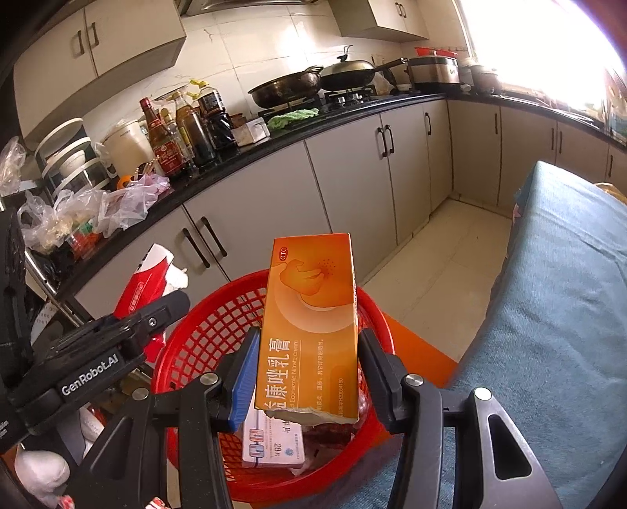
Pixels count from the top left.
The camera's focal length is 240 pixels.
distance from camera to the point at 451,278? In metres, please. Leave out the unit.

1.012

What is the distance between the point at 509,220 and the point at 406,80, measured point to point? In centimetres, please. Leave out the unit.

116.3

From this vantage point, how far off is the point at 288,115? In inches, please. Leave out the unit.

25.9

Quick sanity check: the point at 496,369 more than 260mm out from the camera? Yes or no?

No.

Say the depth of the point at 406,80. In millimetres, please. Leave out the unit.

1158

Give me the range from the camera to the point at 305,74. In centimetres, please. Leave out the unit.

65.8

